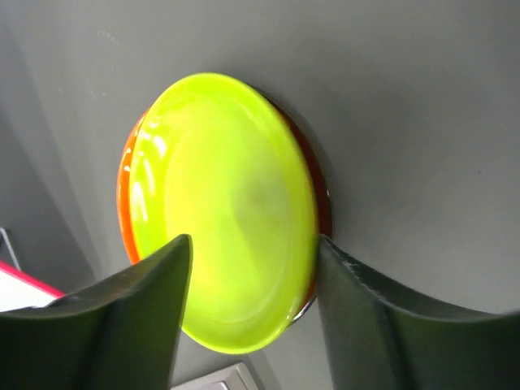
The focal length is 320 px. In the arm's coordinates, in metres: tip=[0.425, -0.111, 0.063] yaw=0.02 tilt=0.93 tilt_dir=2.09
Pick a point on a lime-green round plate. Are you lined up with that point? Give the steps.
Lime-green round plate: pixel (228, 186)
Going straight down, the gripper lands at: (270, 234)
Gap right in the image ≈ -0.029 m
Gap up in the image ≈ 0.023 m
Image right, in the arm's axes = (cos(yaw), sin(yaw)) = (cos(0.02), sin(0.02)) = (1.000, 0.020)
Image up, in the arm's axes = (-sin(yaw), cos(yaw)) = (-0.020, 1.000)
Move = gap right × image right + gap up × image up = -0.029 × (1.000, 0.020) + 0.023 × (-0.020, 1.000) = (-0.029, 0.022) m
New position = tip + move = (0.425, -0.111) + (-0.029, 0.022) = (0.396, -0.089) m
Length of the move = √((-0.029)² + 0.022²) = 0.036 m
Lined up (within 0.02 m)? 0.036 ≥ 0.02, so no
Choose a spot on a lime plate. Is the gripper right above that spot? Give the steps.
Lime plate: pixel (235, 211)
Going straight down, the gripper lands at: (270, 234)
Gap right in the image ≈ -0.024 m
Gap up in the image ≈ 0.009 m
Image right, in the arm's axes = (cos(yaw), sin(yaw)) = (cos(0.02), sin(0.02)) = (1.000, 0.020)
Image up, in the arm's axes = (-sin(yaw), cos(yaw)) = (-0.020, 1.000)
Move = gap right × image right + gap up × image up = -0.024 × (1.000, 0.020) + 0.009 × (-0.020, 1.000) = (-0.024, 0.009) m
New position = tip + move = (0.425, -0.111) + (-0.024, 0.009) = (0.401, -0.102) m
Length of the move = √((-0.024)² + 0.009²) = 0.026 m
Lined up (within 0.02 m)? 0.026 ≥ 0.02, so no
